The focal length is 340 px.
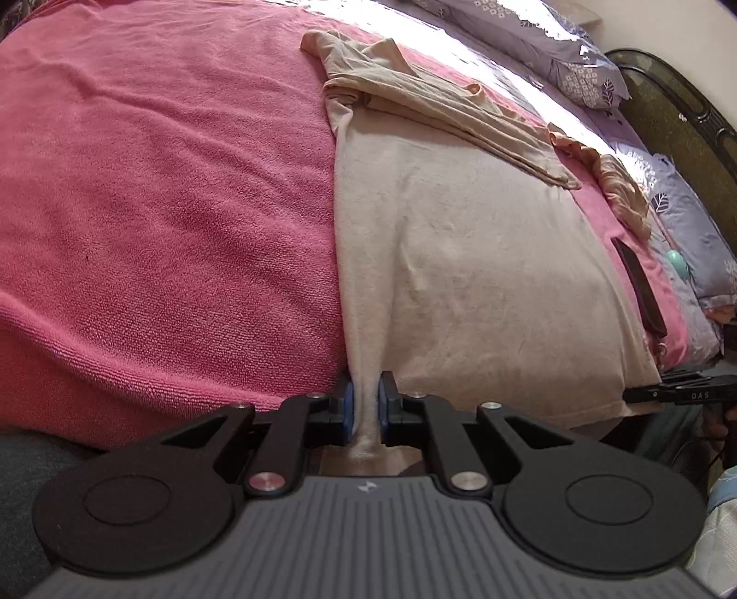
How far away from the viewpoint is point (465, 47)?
70.8 centimetres

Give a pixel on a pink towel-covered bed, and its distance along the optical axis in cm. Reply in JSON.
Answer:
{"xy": [161, 221], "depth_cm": 15.0}

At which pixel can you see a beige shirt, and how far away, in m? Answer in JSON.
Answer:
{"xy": [474, 258], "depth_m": 0.229}

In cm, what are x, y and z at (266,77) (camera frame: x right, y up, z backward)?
(-9.3, 20.0, -25.1)

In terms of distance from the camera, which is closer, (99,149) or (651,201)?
(99,149)

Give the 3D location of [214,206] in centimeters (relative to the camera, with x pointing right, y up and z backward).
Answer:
(-8.1, 4.9, -16.3)

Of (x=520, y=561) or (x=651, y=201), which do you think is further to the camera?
(x=651, y=201)

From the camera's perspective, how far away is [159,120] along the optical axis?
17.6 cm

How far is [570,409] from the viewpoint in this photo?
0.23 meters

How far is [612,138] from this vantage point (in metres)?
0.95

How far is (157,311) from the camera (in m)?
0.13

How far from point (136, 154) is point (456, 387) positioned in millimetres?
232

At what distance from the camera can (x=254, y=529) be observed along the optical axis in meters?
0.05

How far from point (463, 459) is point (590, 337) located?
265 millimetres

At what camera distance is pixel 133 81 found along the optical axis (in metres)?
0.19

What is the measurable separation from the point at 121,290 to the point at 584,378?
0.32 m

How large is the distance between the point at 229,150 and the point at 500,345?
0.21 m

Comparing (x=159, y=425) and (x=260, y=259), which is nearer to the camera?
(x=159, y=425)

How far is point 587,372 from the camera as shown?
0.25 m
